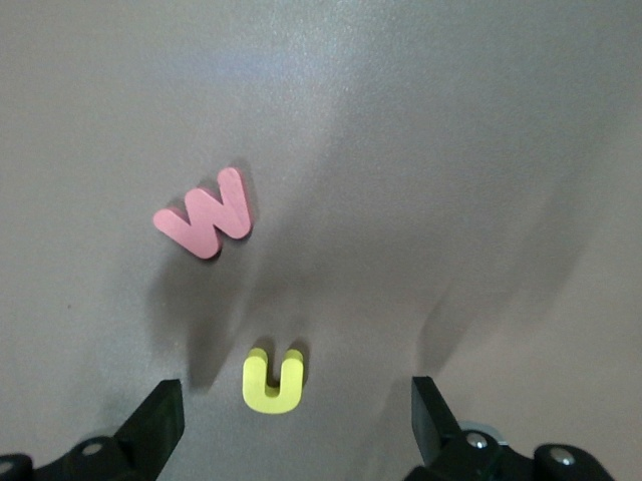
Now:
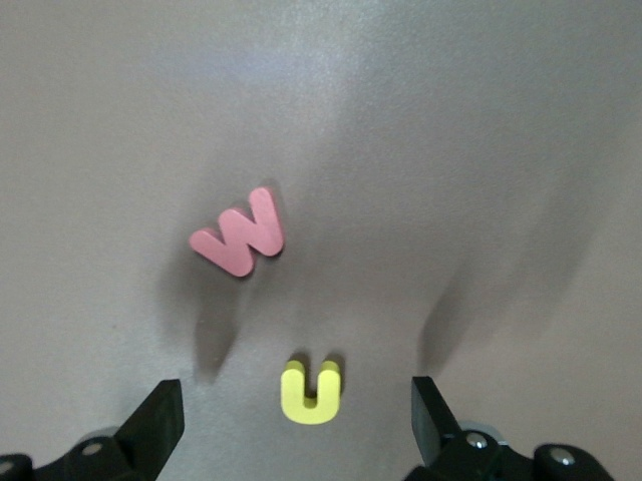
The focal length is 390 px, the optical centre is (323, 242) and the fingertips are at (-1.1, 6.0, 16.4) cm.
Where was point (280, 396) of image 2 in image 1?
[241, 384]
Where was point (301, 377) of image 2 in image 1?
[264, 365]
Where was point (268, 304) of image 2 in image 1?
[233, 288]
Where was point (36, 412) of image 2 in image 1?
out of view
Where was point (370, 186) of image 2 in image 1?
[355, 179]
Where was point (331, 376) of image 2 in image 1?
[295, 364]
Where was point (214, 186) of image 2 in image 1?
[182, 165]
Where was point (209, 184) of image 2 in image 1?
[177, 163]
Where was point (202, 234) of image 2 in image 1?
[166, 214]
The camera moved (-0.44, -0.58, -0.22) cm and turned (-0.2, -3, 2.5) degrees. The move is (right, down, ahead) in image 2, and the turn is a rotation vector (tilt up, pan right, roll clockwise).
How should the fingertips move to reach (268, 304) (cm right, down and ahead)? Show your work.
Same point in image 1: (233, 288)
Lens distortion: small
Without the rotation = (233, 288) rotated by (0.2, 3, -2.5) degrees = (256, 290)
Disparity in y = 290 - 304 = -14 px
Pixels from centre = 290 - 242 = 48 px
Depth = (focal length · move down - pixels from centre · move ahead) / disparity = (390 · (-0.58) - 48 · (-0.22)) / (-14) = (-226.2 - (-10.56)) / (-14) = -215.64 / (-14) = 15.4 cm
Right of the camera = (x - centre x) · depth / focal length = (268 - 323) · 15.4 / 390 = -2.2 cm
Down from the camera = (y - centre y) · depth / focal length = (304 - 242) · 15.4 / 390 = 2.4 cm
From the fingertips = (right, down, depth) - fingertips = (-2.2, 2.4, 15.4) - (-1.1, 6.0, 16.4) = (-1.1, -3.6, -1.0) cm
If I closed now, would that point be between the fingertips? no
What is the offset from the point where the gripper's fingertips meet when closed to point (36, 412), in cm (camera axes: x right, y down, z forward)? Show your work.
Same point in image 1: out of view, so can't triangulate
Depth by eye ≈ 16.6 cm
Right of the camera ≈ -12.4 cm
Down from the camera ≈ 7.4 cm
From the fingertips = (right, down, depth) - fingertips = (-12.4, 7.4, 16.6) - (-1.1, 6.0, 16.4) = (-11.3, 1.4, 0.2) cm
If I closed now, would that point be between the fingertips? no
